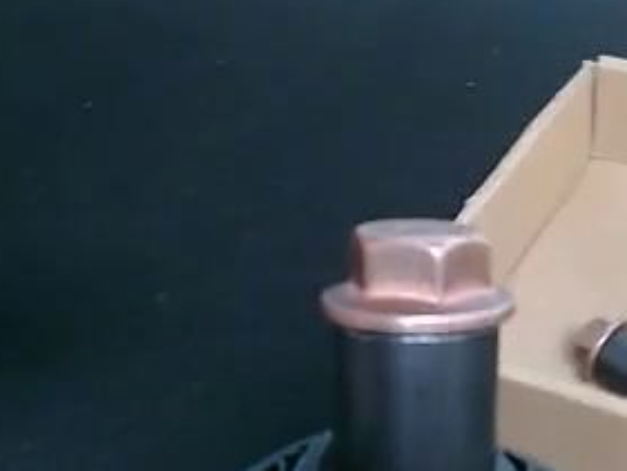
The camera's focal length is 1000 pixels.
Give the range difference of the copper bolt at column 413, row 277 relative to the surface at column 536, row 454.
-15 centimeters

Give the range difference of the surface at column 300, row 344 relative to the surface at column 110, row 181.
-9 centimeters

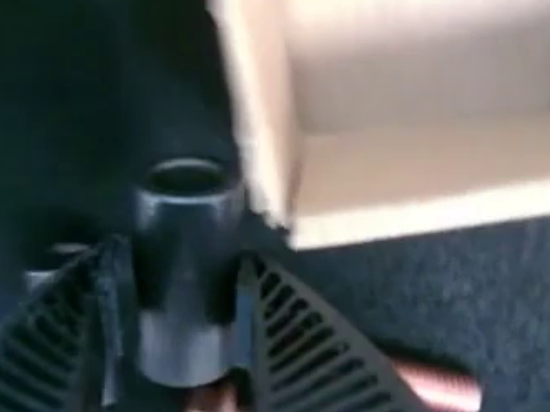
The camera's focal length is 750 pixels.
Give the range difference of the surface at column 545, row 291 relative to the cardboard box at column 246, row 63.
5 centimeters

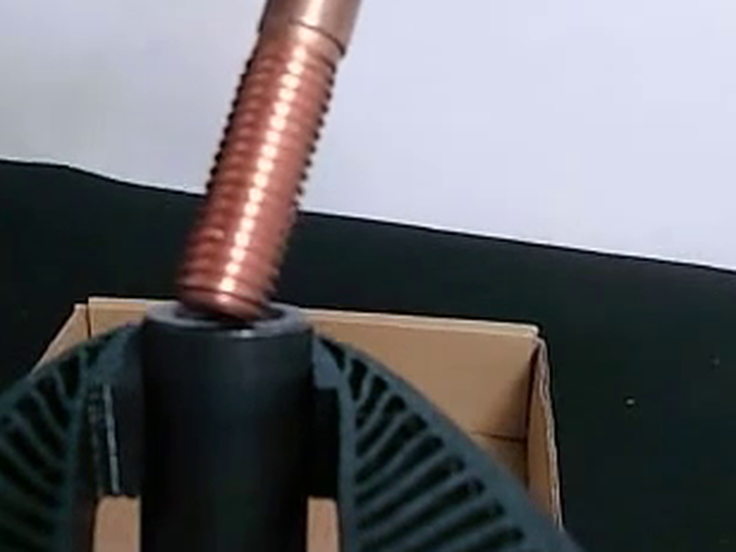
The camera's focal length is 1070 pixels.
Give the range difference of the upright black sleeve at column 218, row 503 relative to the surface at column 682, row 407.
-27 centimeters

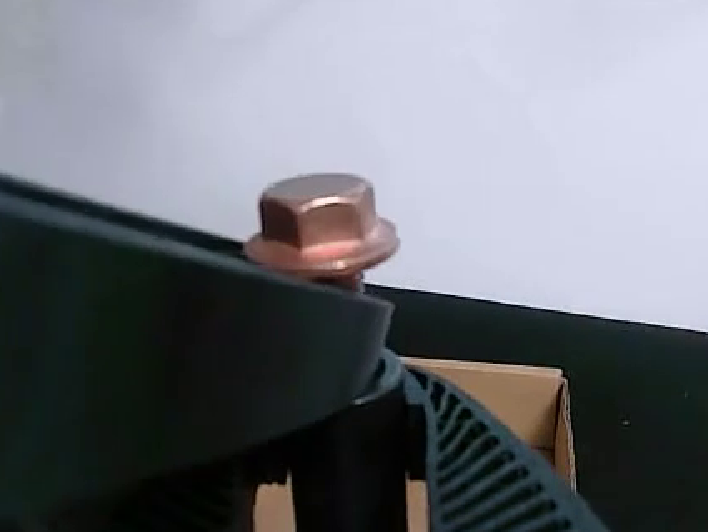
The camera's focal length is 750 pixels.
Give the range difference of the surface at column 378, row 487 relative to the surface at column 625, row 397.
-27 centimeters

